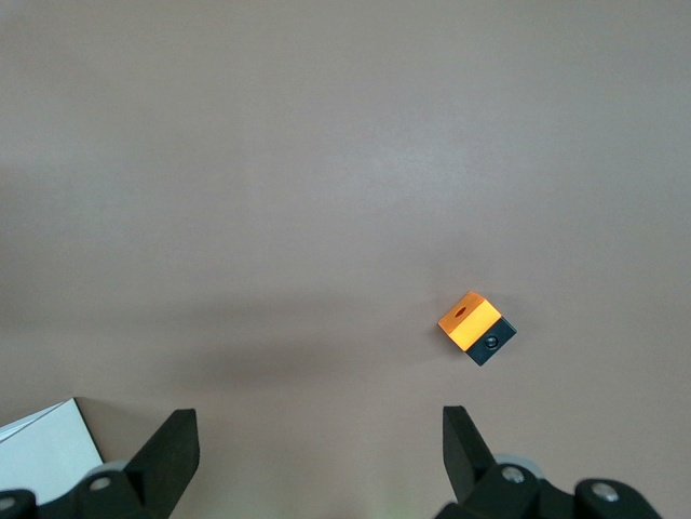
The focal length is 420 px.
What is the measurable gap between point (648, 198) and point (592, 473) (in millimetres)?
445

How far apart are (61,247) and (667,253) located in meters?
0.932

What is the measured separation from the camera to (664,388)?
0.656 metres

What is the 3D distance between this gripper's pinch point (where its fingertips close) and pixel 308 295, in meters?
0.482

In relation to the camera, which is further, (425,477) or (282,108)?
(425,477)

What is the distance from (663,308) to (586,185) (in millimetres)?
229

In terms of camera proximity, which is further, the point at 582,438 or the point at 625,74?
the point at 582,438

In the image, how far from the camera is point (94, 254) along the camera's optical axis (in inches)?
25.12

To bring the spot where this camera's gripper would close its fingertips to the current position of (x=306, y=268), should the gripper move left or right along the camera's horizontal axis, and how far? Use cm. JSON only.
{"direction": "left", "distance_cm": 5.3}

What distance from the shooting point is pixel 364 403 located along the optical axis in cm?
66.0

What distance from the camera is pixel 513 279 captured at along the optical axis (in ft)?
2.098

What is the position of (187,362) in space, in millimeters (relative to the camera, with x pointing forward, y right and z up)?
(654, -252, -159)

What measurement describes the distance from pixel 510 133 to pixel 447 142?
94 mm

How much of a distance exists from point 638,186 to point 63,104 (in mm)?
871

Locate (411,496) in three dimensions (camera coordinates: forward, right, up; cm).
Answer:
(67.7, 10.4, -38.4)

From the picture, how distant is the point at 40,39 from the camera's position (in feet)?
1.988

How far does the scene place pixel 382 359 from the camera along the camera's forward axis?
65.3cm

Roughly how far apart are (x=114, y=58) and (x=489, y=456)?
71.6 cm

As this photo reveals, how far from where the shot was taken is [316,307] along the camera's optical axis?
0.645 m

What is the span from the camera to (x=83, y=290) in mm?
643

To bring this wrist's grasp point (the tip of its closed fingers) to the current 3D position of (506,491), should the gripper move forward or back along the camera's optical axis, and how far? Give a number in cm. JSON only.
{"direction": "back", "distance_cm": 6.4}

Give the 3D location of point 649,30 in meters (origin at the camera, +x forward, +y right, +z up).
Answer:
(0.602, 0.437, 0.334)

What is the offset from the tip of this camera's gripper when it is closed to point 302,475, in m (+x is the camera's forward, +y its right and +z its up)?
(0.509, -0.062, -0.287)

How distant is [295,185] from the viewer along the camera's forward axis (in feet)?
2.056
